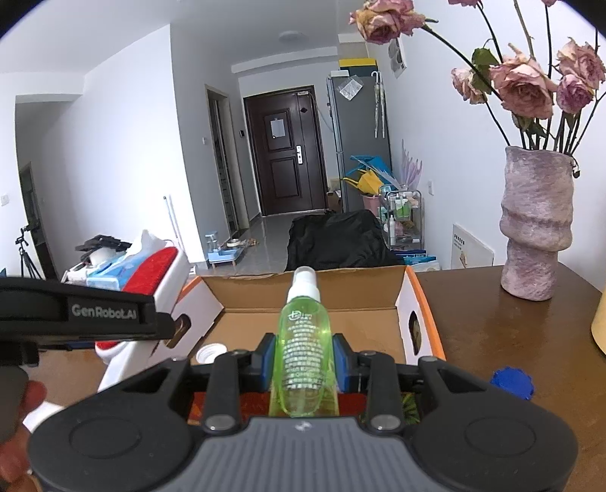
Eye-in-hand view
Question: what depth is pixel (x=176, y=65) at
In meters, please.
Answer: 2.049 m

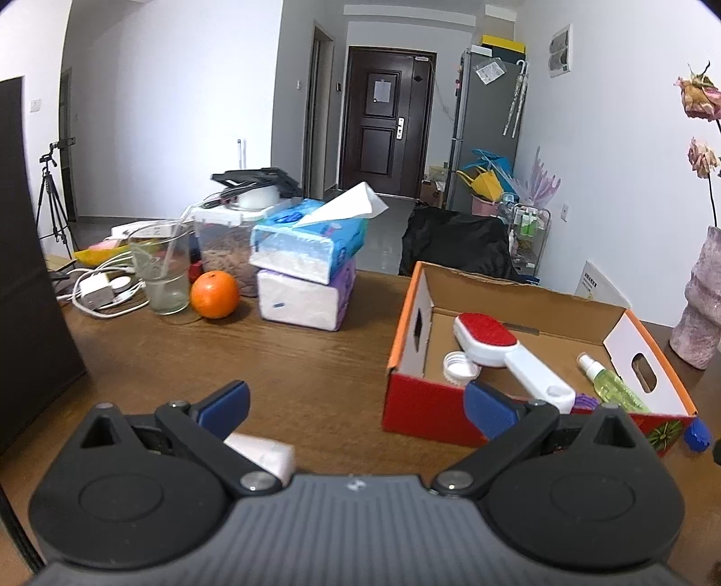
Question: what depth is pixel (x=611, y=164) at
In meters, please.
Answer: 1.079 m

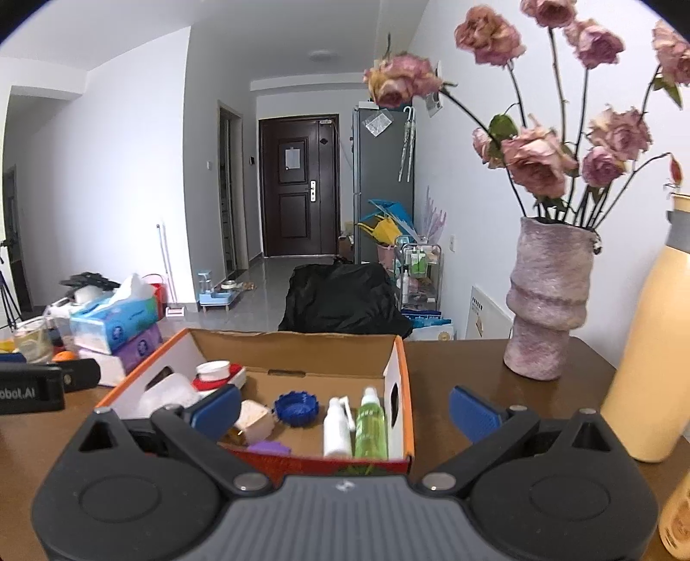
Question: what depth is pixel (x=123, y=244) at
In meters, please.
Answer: 2.474 m

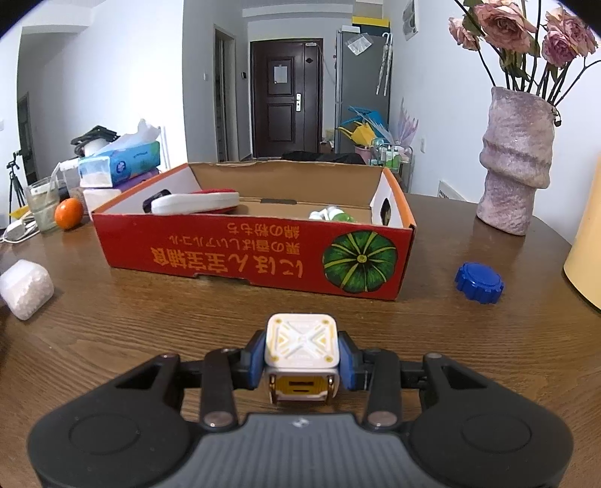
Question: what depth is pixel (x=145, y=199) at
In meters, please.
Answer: 0.329 m

